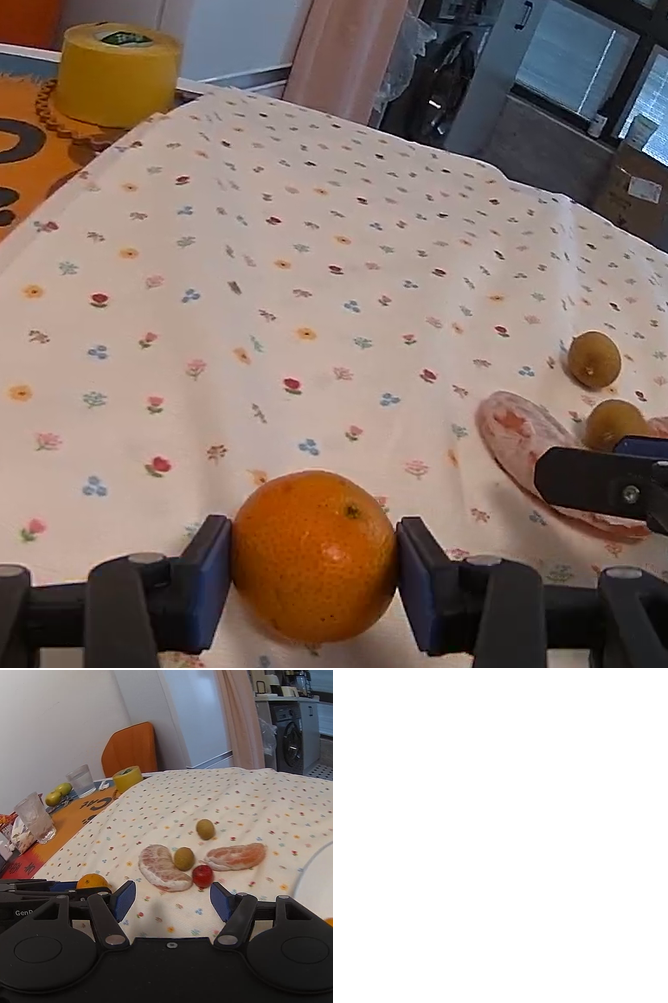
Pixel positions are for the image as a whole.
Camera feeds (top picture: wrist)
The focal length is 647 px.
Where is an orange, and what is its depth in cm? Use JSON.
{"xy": [316, 555], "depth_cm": 13.2}
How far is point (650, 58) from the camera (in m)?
2.201
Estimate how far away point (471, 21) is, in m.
1.618
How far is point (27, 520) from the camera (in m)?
0.161
